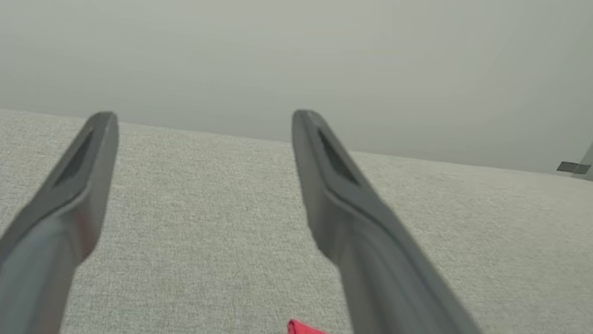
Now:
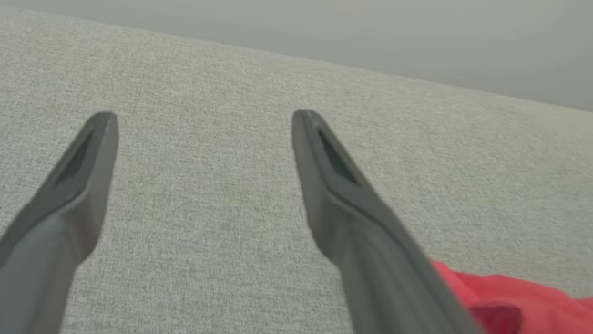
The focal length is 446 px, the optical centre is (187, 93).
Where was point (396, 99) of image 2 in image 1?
hidden
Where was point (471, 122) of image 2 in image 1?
[399, 194]
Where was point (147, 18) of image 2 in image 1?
[101, 101]
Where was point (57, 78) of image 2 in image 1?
[4, 180]
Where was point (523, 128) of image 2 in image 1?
[448, 195]
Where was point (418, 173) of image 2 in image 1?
hidden
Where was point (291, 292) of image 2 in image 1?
out of view
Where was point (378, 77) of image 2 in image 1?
hidden
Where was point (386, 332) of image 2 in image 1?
on the gripper
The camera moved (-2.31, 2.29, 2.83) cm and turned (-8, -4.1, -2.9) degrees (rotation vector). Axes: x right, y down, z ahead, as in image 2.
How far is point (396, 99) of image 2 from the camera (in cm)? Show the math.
In image 1: hidden, so can't triangulate
Depth by eye ≈ 41.5 cm
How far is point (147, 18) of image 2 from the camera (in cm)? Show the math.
In image 1: (101, 101)
Lens distortion: small
With the camera's turn undone = (101, 101) rotated by (8, 4.1, 2.9) degrees = (134, 35)
Parallax in y = 35 − 18 = 17 px
Pixels from centre = 35 − 93 = -58 px
Depth = (focal length × move down − pixels from centre × move ahead) ÷ parallax = (446 × 2.29 − (-58) × 2.83) ÷ 17 = (1021.34 − (-164.14)) ÷ 17 = 1185.48 ÷ 17 = 69.7 cm
